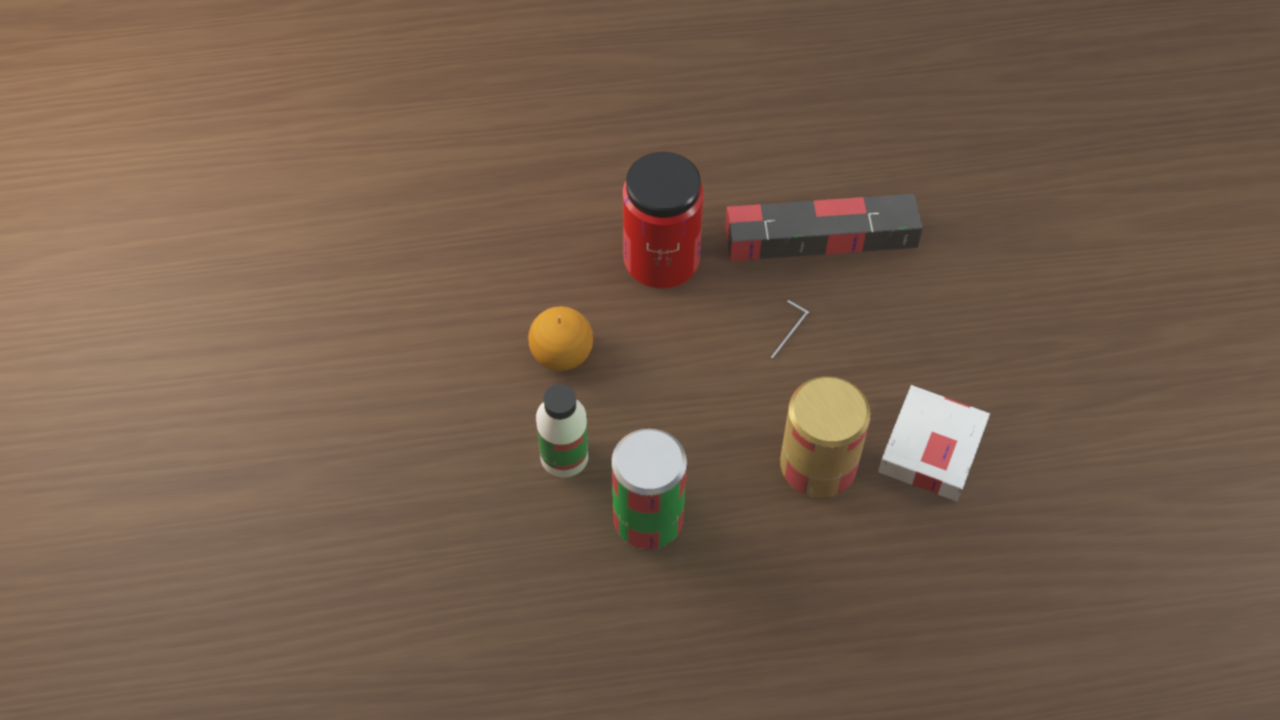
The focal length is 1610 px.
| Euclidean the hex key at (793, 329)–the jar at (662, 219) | 0.6 ft |
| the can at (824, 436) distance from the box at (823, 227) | 1.0 ft |
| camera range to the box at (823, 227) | 5.4 ft |
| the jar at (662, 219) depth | 5.1 ft |
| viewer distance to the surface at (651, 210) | 5.1 ft |
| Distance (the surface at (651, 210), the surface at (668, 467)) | 0.9 ft |
